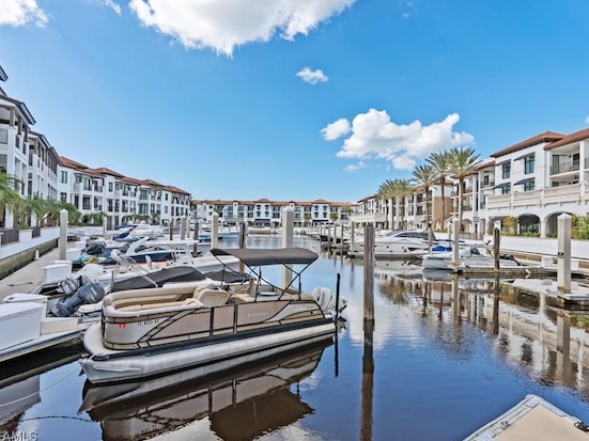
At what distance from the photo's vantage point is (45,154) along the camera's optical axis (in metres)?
44.7

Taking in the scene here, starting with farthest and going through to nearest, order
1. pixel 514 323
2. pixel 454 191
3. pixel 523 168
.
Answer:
pixel 454 191, pixel 523 168, pixel 514 323

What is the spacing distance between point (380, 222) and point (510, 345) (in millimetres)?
65362

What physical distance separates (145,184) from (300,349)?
2900 inches

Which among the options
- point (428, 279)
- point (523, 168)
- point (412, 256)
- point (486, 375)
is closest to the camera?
point (486, 375)

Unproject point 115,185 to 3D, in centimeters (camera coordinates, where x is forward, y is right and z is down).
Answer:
(6496, -3091, -611)

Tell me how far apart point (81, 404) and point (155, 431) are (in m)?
1.77

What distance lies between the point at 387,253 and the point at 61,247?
81.8ft

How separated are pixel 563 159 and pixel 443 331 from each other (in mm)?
33780

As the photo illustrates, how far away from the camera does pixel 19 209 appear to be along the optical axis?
21855mm

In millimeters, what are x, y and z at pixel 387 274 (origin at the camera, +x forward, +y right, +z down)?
(23237, 5932, 3469)

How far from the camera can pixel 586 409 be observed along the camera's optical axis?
630 cm

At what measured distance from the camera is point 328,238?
148 feet

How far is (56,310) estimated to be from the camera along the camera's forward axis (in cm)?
1036

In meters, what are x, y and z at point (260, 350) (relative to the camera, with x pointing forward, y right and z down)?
(8.64, -0.79, 3.05)

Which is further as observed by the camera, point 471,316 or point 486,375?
point 471,316

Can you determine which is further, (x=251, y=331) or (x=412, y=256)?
(x=412, y=256)

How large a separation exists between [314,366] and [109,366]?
4.23 m

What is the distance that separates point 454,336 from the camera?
1062 cm

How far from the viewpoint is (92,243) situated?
26.7 metres

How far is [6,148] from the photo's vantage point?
29.8 metres

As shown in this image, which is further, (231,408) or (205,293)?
(205,293)

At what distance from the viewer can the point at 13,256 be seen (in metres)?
19.3
